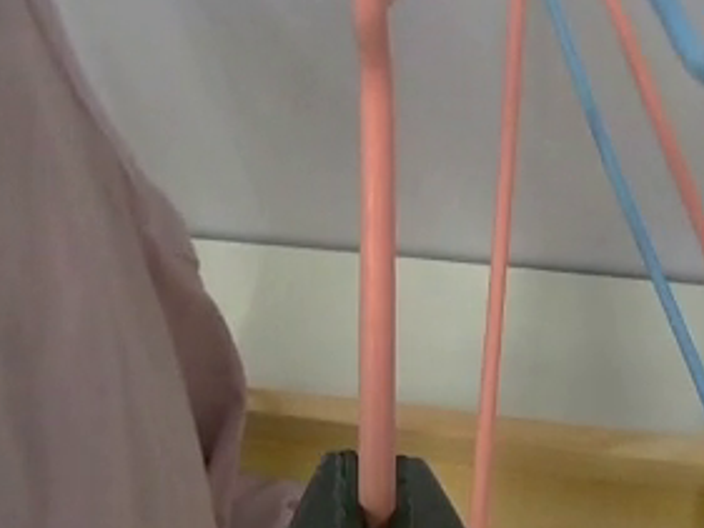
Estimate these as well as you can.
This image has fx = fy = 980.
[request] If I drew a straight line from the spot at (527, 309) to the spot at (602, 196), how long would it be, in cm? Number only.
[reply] 10.6
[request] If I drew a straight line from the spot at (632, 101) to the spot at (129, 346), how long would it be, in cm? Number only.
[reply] 31.3
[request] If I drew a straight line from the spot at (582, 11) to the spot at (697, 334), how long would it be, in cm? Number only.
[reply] 25.9
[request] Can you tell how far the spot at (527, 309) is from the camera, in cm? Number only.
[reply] 66.2
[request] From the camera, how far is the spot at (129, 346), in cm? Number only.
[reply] 31.9
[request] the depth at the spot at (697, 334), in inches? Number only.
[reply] 24.8
